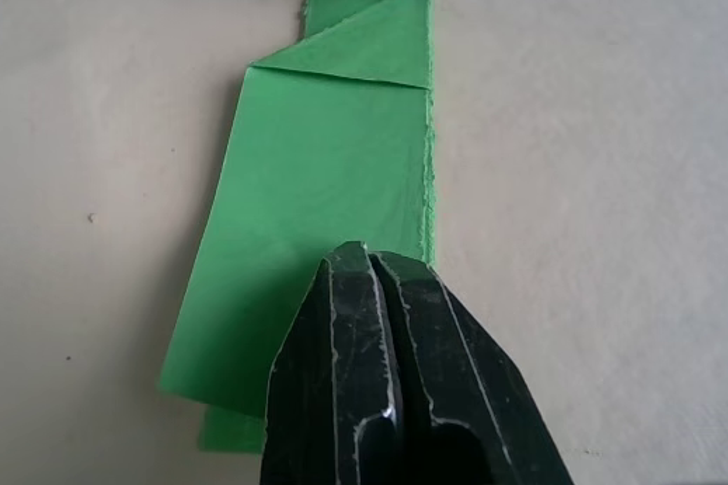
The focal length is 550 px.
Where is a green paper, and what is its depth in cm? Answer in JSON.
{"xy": [328, 167], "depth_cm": 11.7}
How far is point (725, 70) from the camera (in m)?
0.124
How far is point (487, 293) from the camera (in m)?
0.104
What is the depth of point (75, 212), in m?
0.119
